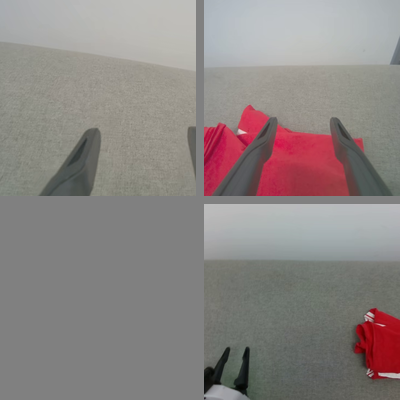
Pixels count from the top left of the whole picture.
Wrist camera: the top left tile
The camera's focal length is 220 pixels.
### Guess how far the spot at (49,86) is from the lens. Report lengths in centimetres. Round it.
The spot at (49,86) sits about 32 centimetres away.

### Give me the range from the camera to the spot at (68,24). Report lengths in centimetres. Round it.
59 centimetres from the camera.

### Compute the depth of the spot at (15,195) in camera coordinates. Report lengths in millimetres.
Looks like 189 millimetres.

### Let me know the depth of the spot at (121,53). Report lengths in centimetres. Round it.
62 centimetres from the camera.

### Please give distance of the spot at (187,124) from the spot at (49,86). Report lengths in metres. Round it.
approx 0.19 metres

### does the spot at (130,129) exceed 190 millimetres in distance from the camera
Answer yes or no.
yes

